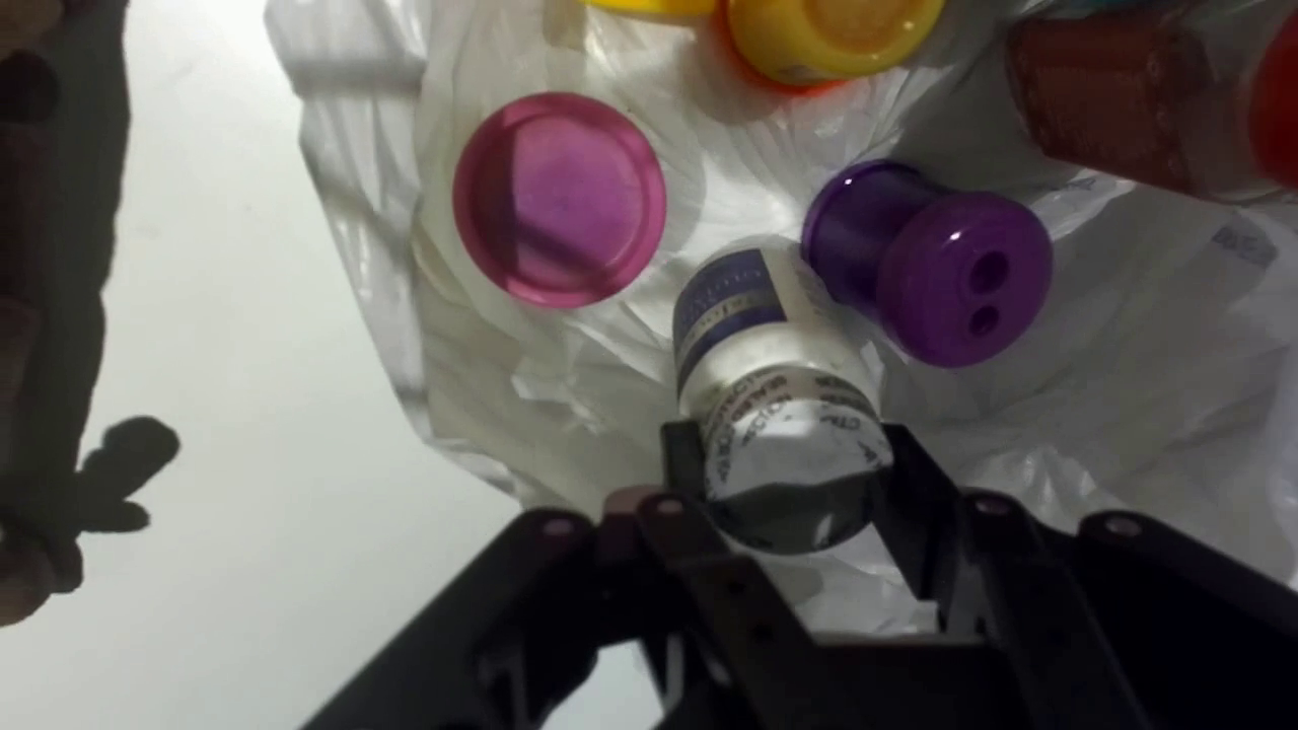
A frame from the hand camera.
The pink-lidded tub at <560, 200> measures 50 mm across.
